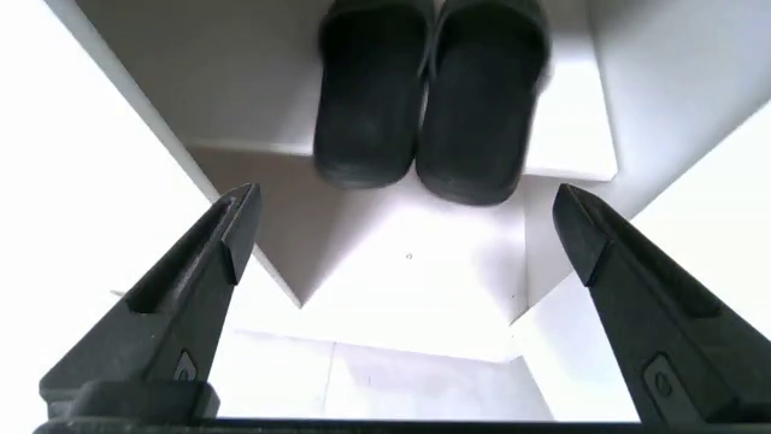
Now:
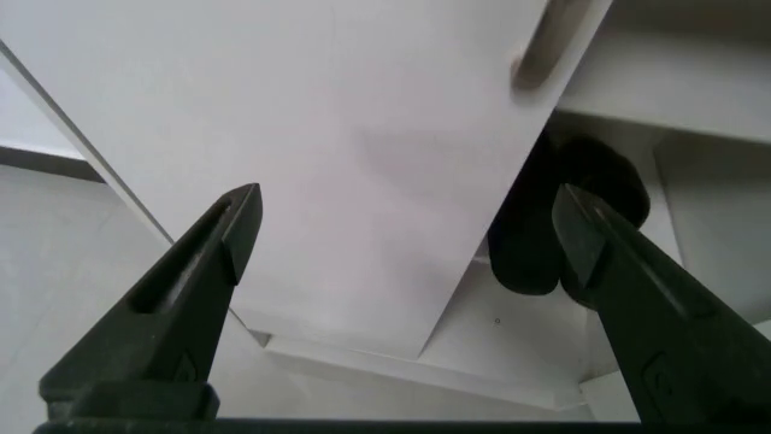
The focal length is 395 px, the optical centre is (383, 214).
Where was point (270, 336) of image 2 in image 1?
hidden
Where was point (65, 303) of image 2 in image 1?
out of view
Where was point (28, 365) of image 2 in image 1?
out of view
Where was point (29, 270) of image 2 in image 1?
out of view
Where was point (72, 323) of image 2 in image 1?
out of view
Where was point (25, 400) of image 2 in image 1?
out of view
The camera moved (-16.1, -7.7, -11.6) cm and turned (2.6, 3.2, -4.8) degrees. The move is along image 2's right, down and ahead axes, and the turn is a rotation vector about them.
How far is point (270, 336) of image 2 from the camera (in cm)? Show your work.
Same point in image 1: hidden, so can't triangulate
Depth ≈ 59.8 cm
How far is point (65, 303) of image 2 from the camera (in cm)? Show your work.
Same point in image 1: out of view, so can't triangulate
Depth ≈ 66.0 cm
